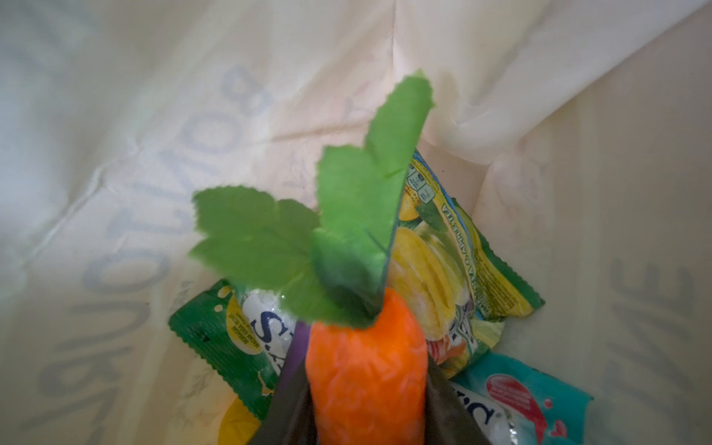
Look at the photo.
Query: To avoid crossing, the arm entering from the image's right edge should take which object, the teal packet near (540, 408) or the glossy green snack packet near (215, 335)?
Options: the teal packet | the glossy green snack packet
Result: the teal packet
Query: If this photo were printed on thin paper and held up to a light, would the yellow-green packet near (443, 270) look to the left or right of the glossy green snack packet near (215, 335) when seen from the front?
Options: left | right
Result: right
Query: To centre the teal packet near (540, 408) in a zoomed-in view, which direction should the image itself be dragged, left or right?
Options: left | right
Result: left
Query: Using a depth slice that isolates whichever of the orange toy carrot near (366, 347) and the yellow-green packet near (443, 270) is nearer, would the slice exclude the yellow-green packet near (443, 270)?
Options: yes | no
Result: yes
Query: Does the orange toy carrot near (366, 347) fail to be nearer the lens than the yellow-green packet near (443, 270)?
Options: no | yes
Result: no
